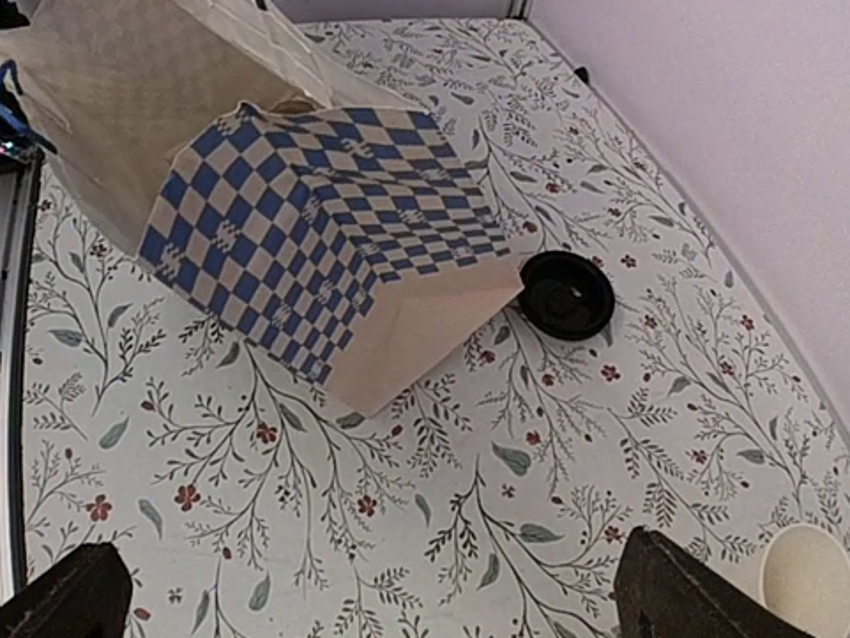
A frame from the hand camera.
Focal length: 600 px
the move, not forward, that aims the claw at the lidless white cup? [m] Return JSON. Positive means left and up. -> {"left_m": -0.292, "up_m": -0.219}
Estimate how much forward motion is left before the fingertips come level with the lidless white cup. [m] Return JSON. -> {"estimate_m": 0.105}
